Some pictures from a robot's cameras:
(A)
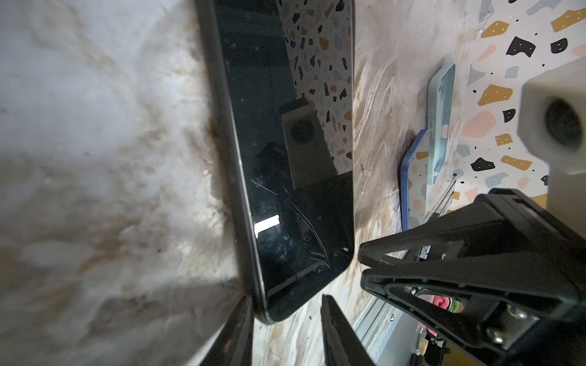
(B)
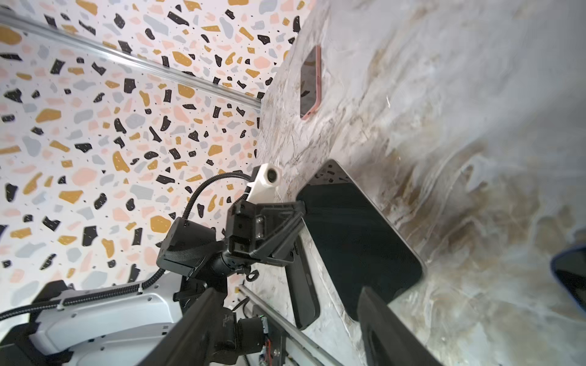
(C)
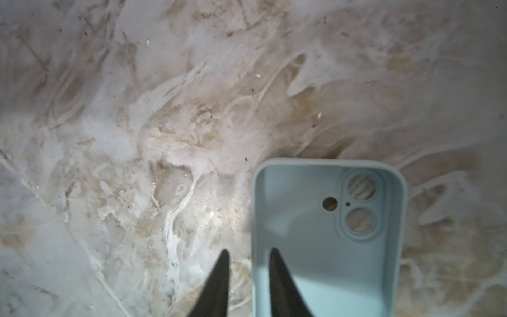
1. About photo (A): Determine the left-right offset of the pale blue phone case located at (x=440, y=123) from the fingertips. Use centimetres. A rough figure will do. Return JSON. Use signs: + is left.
{"left_cm": -21}
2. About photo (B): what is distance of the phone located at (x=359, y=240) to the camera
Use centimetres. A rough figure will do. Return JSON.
{"estimate_cm": 18}
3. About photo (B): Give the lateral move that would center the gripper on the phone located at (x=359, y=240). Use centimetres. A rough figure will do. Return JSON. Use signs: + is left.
{"left_cm": -6}
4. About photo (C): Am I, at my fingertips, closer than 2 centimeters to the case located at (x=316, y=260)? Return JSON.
{"estimate": false}
